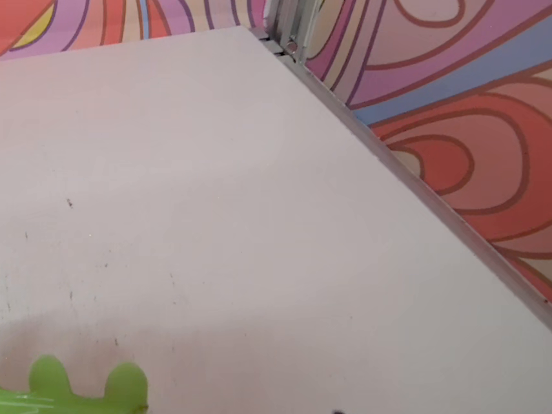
the spot at [125, 78] distance from viewpoint (inches): 13.6
camera-to-spot at [402, 249] distance (inches): 11.3
the spot at [494, 390] or the spot at [355, 242] farther away: spot at [355, 242]
the spot at [355, 242] to the spot at [125, 78] straight line (inches): 8.4
depth of the spot at [308, 373] (inches): 8.3
